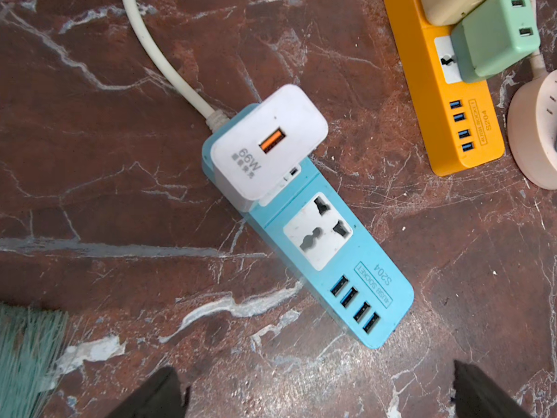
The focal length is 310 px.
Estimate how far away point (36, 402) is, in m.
0.160
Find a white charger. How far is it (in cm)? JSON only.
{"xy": [268, 140], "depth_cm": 13.3}
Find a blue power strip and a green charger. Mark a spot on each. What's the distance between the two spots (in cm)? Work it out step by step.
Blue power strip: pixel (326, 256), depth ≈ 19.0 cm
Green charger: pixel (494, 32), depth ≈ 20.5 cm
Gap across the image ≈ 17.6 cm
Depth gap = 20.5 − 19.0 = 1.5 cm
Straight-line distance = √(gap across the image² + depth gap²) = √(17.6² + 1.5²) = 17.7 cm
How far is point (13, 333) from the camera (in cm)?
15.3
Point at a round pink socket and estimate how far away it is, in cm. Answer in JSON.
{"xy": [532, 140], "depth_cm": 26.9}
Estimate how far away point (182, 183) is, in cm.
19.6
